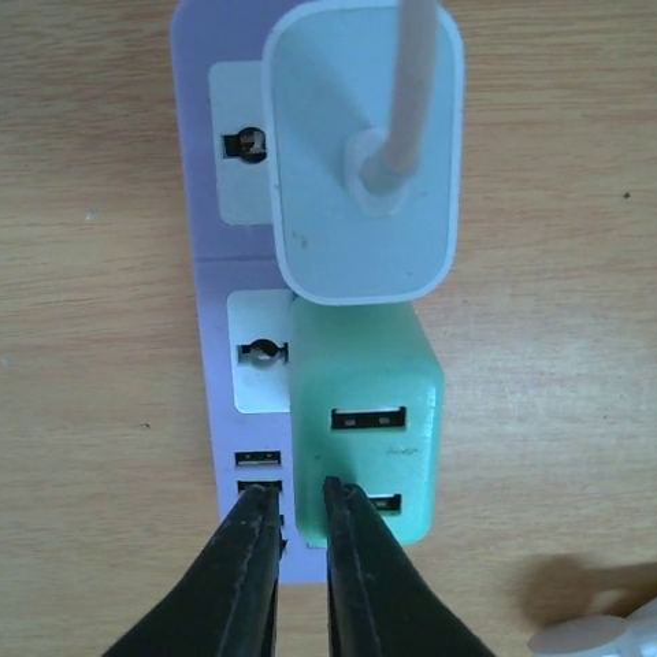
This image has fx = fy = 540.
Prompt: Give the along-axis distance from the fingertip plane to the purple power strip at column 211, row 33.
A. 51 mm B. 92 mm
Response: A

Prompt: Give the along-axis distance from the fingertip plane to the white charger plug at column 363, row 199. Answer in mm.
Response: 7 mm

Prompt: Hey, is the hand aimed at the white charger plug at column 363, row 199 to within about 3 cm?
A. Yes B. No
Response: B

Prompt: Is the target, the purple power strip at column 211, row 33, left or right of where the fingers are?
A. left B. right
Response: A

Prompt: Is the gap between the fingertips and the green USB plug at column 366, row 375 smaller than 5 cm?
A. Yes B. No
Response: A

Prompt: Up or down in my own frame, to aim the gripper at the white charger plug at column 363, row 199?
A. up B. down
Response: A

